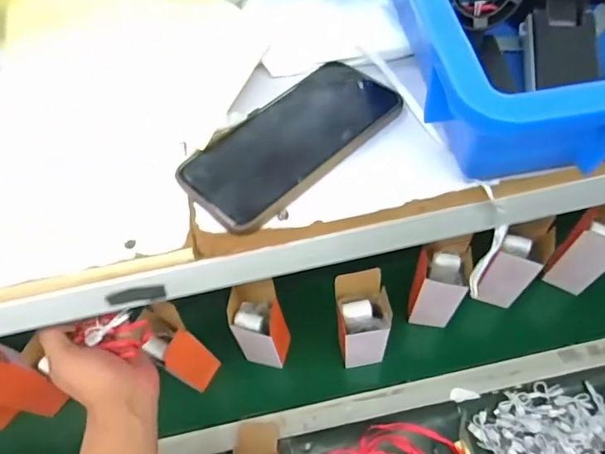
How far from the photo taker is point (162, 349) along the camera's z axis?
640 mm

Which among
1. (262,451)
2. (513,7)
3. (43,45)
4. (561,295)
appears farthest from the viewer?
(561,295)

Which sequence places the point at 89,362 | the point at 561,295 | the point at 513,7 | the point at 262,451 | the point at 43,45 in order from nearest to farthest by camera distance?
the point at 513,7
the point at 43,45
the point at 89,362
the point at 262,451
the point at 561,295

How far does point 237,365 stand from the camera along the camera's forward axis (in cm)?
79.5

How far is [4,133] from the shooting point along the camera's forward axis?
0.33 metres

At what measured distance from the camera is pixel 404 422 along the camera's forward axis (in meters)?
0.73

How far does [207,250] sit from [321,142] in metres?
0.10

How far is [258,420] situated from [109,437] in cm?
36.2

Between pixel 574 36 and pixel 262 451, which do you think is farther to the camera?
pixel 262 451

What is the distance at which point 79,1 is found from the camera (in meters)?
0.34

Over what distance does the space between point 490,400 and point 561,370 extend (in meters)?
0.12

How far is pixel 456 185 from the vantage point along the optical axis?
299 millimetres

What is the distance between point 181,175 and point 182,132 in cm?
4.6

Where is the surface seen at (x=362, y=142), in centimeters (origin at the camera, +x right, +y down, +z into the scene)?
(4.2, -5.8, 32.3)

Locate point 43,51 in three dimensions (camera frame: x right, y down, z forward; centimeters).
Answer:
(-18.7, -12.7, 33.7)

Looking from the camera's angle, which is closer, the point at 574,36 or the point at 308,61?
the point at 574,36

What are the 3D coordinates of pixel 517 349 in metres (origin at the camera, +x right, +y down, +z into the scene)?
(0.421, 0.239, 0.913)

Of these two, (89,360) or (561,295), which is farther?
(561,295)

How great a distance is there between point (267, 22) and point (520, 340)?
80.5cm

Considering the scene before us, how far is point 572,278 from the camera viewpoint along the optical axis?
2.628ft

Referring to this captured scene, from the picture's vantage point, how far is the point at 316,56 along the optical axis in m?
0.36

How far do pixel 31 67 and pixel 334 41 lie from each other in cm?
22.3

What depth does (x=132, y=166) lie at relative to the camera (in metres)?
0.34
